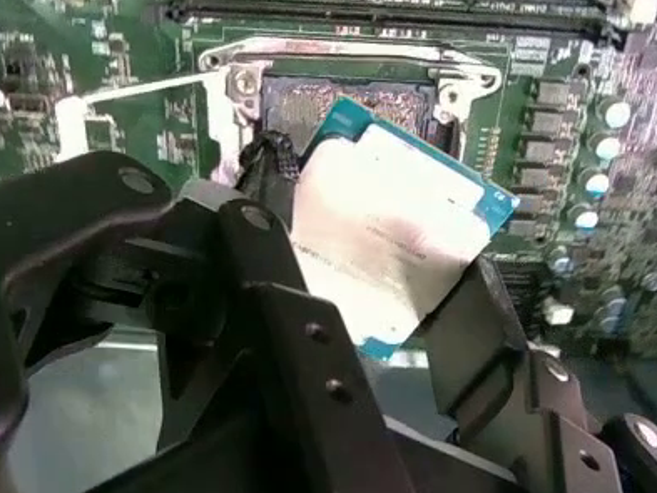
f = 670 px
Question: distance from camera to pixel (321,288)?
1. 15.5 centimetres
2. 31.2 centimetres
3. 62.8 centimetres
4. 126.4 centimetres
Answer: 1

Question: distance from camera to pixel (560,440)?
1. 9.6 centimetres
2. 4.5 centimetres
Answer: 1

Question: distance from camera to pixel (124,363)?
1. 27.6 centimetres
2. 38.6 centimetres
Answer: 1

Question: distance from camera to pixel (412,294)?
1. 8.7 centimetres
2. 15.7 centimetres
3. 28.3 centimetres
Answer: 2

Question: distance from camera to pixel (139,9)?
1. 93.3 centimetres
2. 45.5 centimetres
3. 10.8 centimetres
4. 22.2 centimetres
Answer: 4

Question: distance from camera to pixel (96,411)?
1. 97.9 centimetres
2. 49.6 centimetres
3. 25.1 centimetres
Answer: 3

